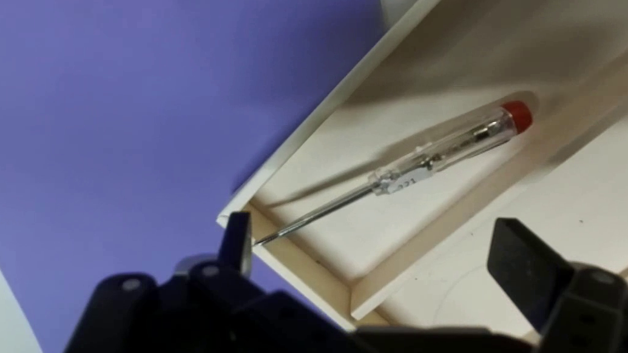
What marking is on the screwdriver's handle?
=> A small white label with dark print.
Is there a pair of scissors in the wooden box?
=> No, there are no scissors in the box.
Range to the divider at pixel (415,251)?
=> 24.0 cm
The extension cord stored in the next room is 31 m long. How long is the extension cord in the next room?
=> The extension cord is 31 m long.
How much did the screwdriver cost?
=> Can't tell from the photo.
